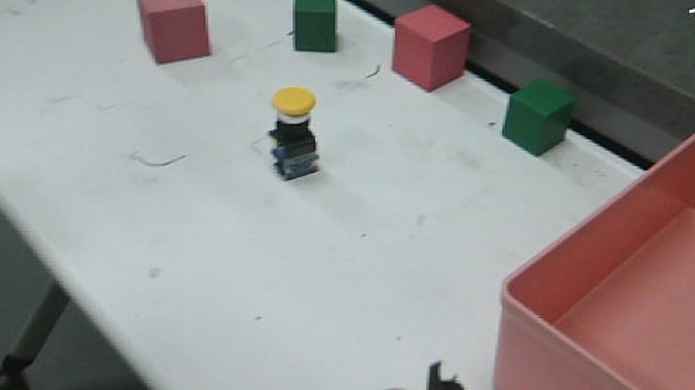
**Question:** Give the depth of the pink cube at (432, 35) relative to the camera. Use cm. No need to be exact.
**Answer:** Roughly 73 centimeters.

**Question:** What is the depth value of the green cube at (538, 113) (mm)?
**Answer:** Roughly 665 millimeters.

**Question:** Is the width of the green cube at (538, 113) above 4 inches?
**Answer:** Nope.

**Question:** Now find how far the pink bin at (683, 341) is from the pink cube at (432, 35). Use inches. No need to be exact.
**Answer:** Roughly 16 inches.

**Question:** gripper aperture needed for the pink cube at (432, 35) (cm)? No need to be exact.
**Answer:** Roughly 8 centimeters.

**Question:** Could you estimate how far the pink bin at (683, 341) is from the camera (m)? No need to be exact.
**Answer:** Roughly 0.54 meters.

